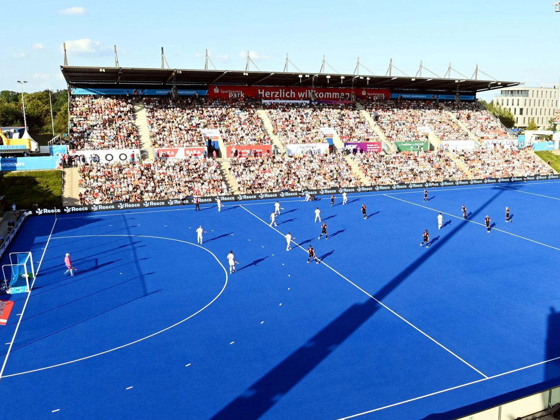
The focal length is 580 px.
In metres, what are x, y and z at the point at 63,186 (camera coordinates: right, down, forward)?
(-18.94, -1.93, 57.00)

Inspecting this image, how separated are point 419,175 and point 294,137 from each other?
590 inches

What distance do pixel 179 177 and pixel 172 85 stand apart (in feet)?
53.8

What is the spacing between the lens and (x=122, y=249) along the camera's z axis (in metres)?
39.0

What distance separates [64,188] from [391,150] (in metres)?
35.4

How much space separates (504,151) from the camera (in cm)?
7263

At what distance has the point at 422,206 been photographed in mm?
51971

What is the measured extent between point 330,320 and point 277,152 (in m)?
43.0

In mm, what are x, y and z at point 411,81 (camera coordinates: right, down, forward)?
(17107, -16626, 74188)

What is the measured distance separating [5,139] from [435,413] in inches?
2513

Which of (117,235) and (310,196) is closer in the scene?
(117,235)

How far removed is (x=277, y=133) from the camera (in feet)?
226

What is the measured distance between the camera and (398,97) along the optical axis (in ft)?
261

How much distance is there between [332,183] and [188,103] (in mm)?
20451

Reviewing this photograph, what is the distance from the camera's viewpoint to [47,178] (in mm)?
58080

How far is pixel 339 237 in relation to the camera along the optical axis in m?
39.7

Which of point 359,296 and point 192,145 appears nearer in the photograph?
point 359,296

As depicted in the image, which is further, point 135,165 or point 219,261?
point 135,165

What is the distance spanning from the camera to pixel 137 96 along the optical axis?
71.1 m

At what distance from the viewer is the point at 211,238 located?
41.1 meters

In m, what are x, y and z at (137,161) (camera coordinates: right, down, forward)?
(-13.60, -4.60, 61.49)

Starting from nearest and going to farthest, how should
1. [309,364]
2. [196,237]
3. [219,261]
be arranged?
1. [309,364]
2. [219,261]
3. [196,237]

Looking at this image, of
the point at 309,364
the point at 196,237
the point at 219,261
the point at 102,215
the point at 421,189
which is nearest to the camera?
the point at 309,364
